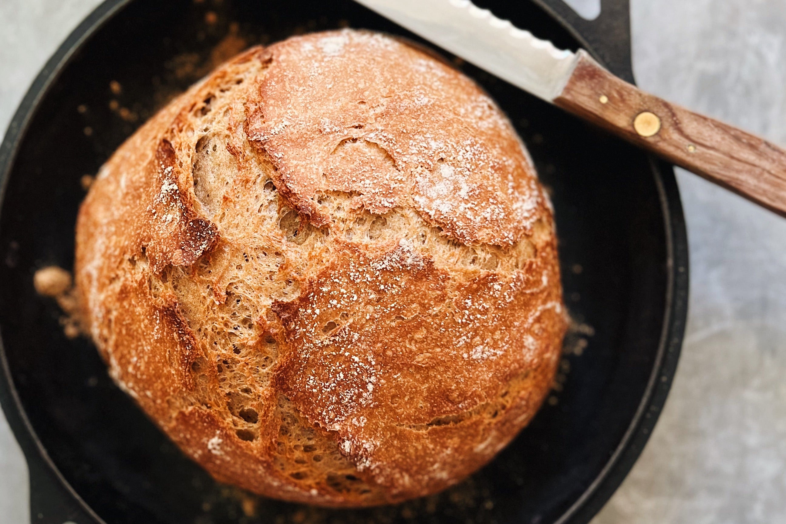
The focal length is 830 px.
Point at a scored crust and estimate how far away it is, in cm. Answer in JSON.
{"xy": [326, 274], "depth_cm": 30.2}
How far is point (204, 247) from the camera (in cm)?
30.7
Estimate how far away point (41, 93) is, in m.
0.37
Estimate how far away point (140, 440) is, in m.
0.41
